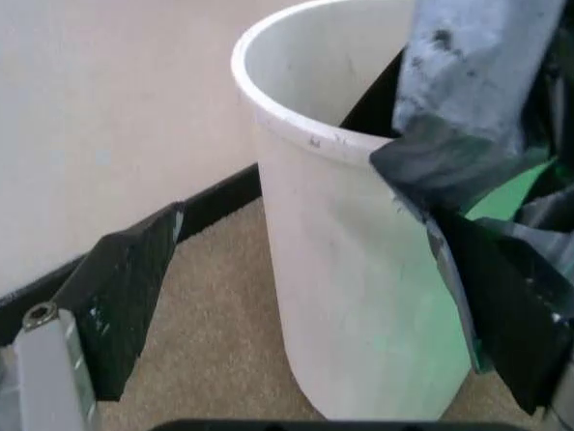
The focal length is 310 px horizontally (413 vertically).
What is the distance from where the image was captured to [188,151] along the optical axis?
1.562 ft

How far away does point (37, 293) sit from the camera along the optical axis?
41.0 centimetres

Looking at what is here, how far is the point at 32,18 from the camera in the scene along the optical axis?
12.39 inches

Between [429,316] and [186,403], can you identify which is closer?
[429,316]

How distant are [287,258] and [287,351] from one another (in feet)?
0.45

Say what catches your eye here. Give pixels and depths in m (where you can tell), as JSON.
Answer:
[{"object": "bag", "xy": [474, 125]}, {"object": "bin", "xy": [349, 309], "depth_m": 0.234}]

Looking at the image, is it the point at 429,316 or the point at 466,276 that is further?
the point at 429,316

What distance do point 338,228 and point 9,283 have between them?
0.44 m

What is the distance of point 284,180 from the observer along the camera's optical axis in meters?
0.21

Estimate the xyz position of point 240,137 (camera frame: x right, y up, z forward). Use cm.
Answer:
(-7.9, 9.8, 52.3)

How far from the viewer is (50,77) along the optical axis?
0.34m

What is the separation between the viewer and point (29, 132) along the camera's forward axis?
348mm

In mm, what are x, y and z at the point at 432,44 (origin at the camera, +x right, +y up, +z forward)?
(43, 38, 92)

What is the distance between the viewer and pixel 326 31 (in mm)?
344

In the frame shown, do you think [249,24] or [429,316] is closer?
[429,316]

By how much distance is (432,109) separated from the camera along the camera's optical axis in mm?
94

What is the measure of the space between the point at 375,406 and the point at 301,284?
115 mm

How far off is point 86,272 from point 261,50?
0.25 metres
